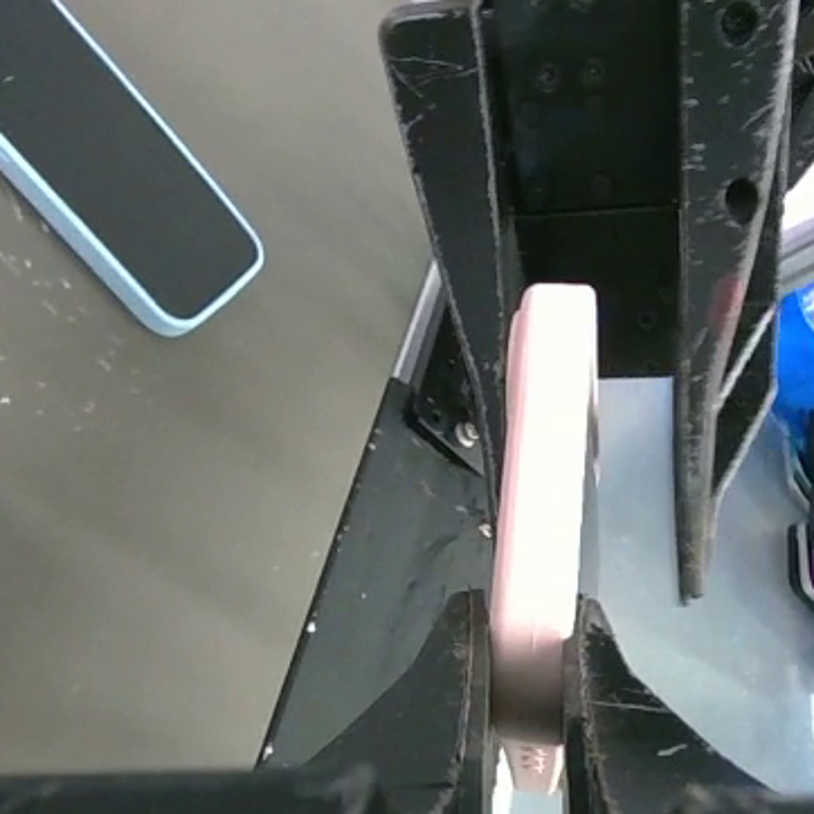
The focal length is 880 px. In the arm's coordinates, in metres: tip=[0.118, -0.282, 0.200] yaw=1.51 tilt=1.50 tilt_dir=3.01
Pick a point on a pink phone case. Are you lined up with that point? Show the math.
Pink phone case: at (552, 333)
Where the gripper would land, going straight down: (52, 811)
Error right in the image ≈ -0.027 m (measured parallel to the ground, though from here the point appears right of the landing spot)
Error up in the image ≈ 0.028 m
Image right, in the arm's axes = (cos(yaw), sin(yaw)) = (cos(1.51), sin(1.51)) = (0.061, 0.998)
Image up, in the arm's axes = (-sin(yaw), cos(yaw)) = (-0.998, 0.061)
Move = error right * image right + error up * image up = -0.027 * (0.061, 0.998) + 0.028 * (-0.998, 0.061) = (-0.030, -0.025) m
Target = tip + move = (0.118, -0.282) + (-0.030, -0.025) = (0.088, -0.307) m
Distance to move = sqrt((-0.030)^2 + (-0.025)^2) = 0.039 m
Lined up (within 0.02 m)? 0.039 >= 0.02, so no
